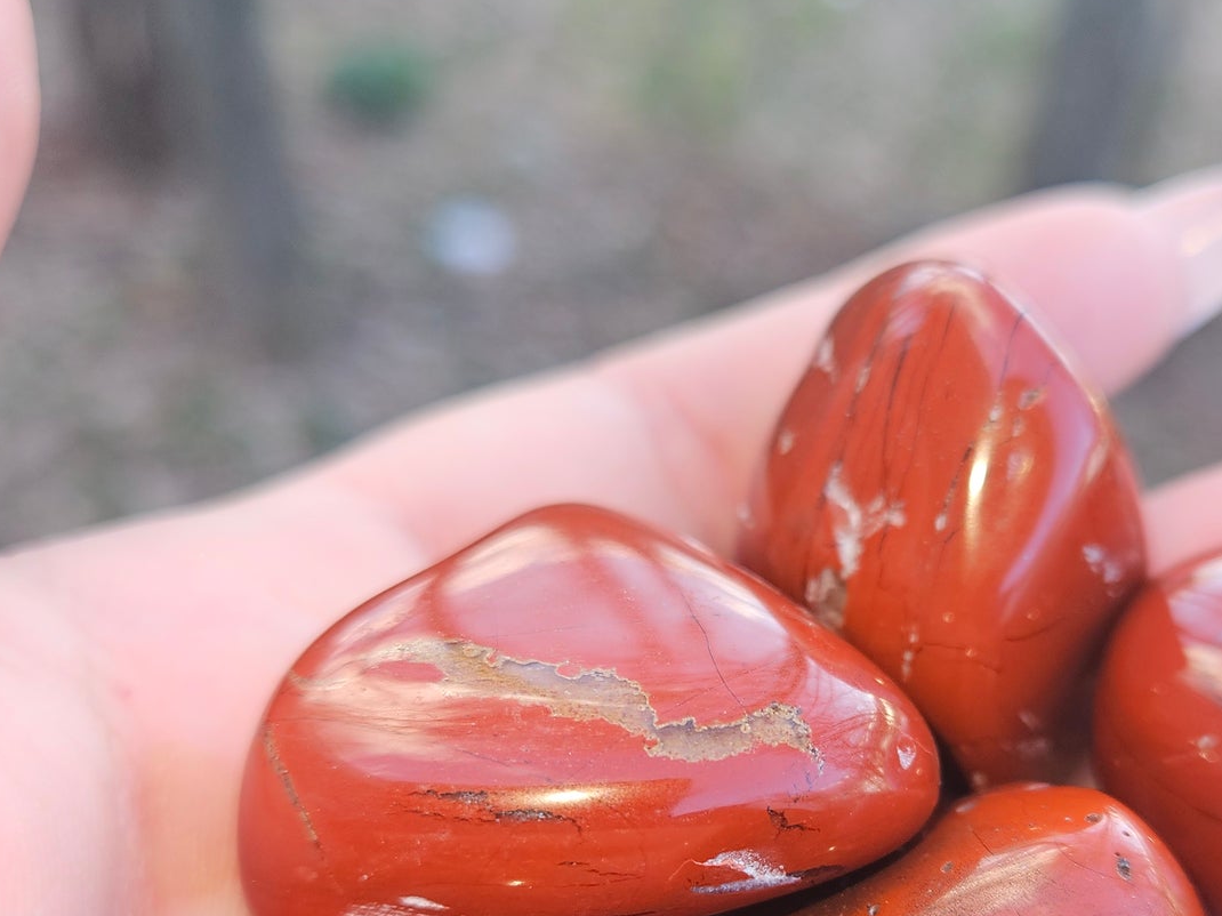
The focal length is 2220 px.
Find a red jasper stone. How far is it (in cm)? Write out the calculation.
Position in the image: (564, 749)
Edge pixels: (247, 796), (907, 704)
Apparent size = sqrt((907 - 247)^2 + (796 - 704)^2) = 666 px
Actual size ≈ 3.9 cm
Distance = focal length * actual size / apparent size = 2220 * 3.9 / 666 = 13.0 cm
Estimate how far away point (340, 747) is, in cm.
12.9
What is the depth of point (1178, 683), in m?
0.140
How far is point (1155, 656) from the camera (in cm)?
14.2
